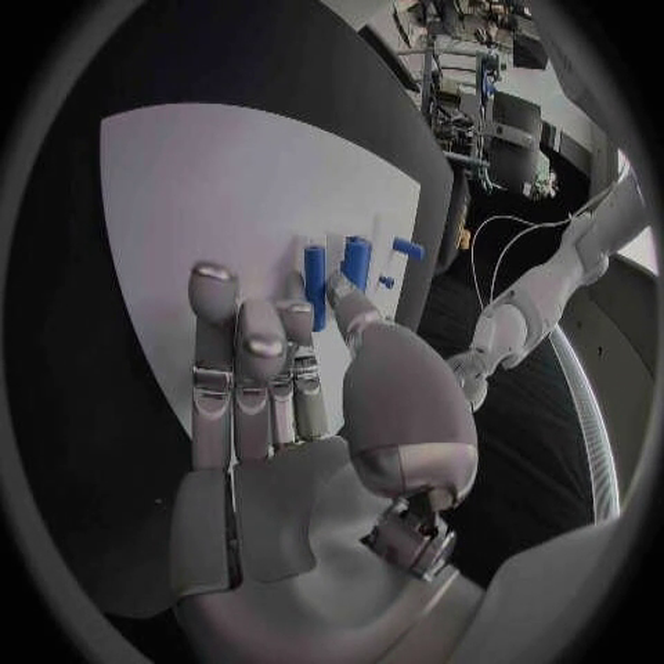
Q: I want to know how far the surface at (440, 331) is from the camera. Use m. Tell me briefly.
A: About 1.582 m.
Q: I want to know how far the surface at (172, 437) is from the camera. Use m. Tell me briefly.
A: About 0.106 m.
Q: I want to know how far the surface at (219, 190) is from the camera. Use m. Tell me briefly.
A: About 0.082 m.
